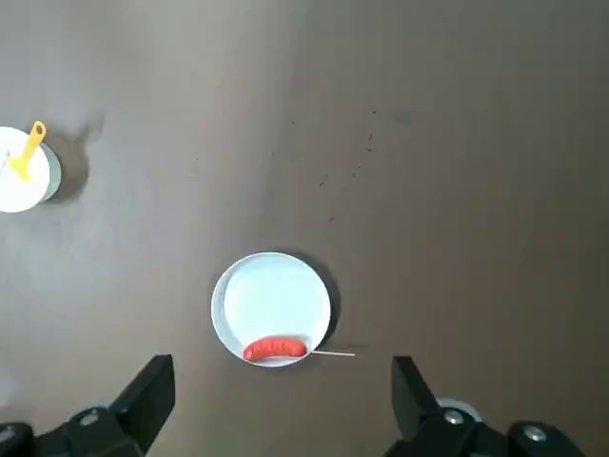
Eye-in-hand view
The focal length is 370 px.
Q1. What lateral offset do the fingertips have to make up to be aligned with the sausage at (x=271, y=347) (mm)? Number only. Positive means right.
A1. -46

Q2. Is the plate at (x=269, y=294) leftward or rightward of the gripper?
A2. left

Q3. What forward advance puts the fingertips level with the plate at (x=269, y=294) (mm)? Number only.
A3. 415

